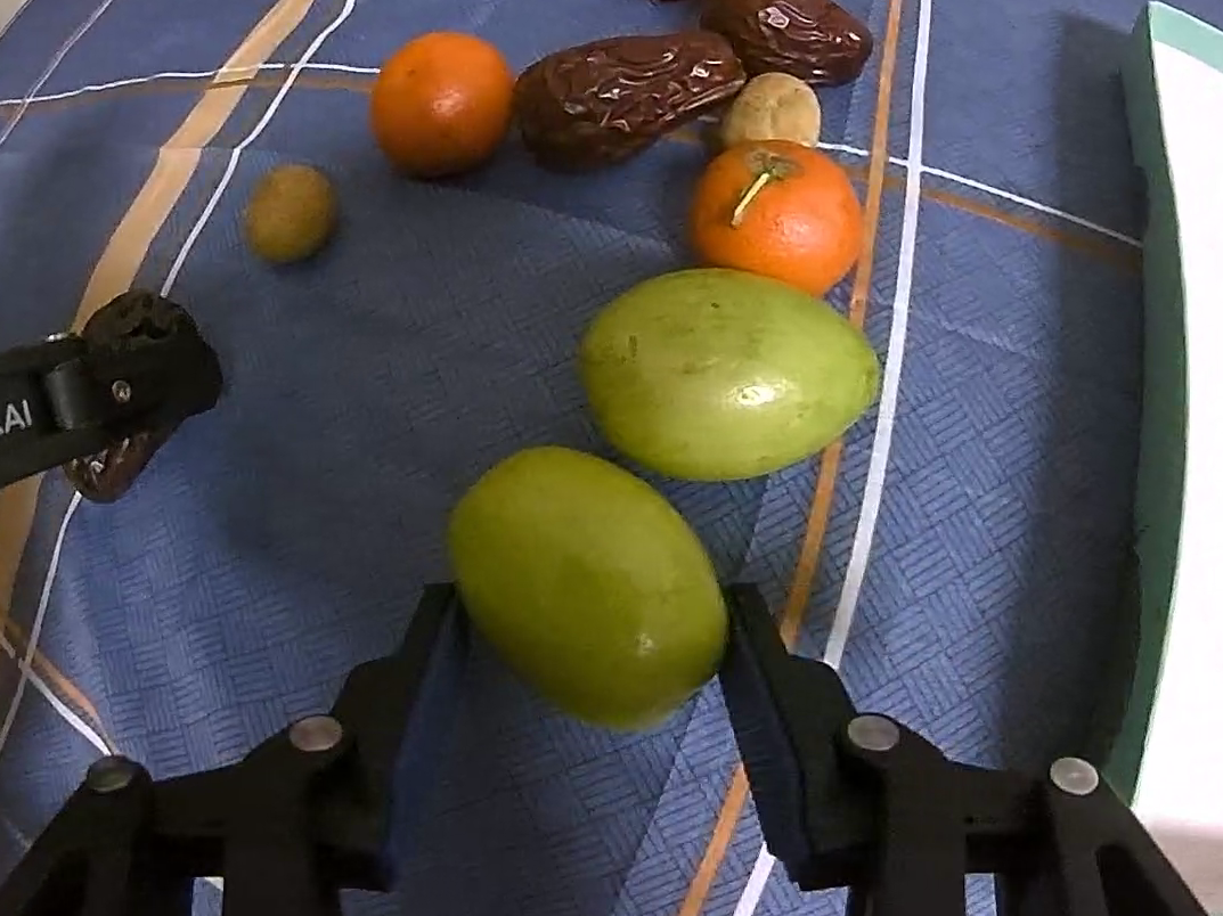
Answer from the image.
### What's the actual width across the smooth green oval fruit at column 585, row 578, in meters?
Edge to edge, the smooth green oval fruit at column 585, row 578 spans 0.047 m.

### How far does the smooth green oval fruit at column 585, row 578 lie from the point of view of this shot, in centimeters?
The smooth green oval fruit at column 585, row 578 lies at roughly 9.8 cm from the camera.

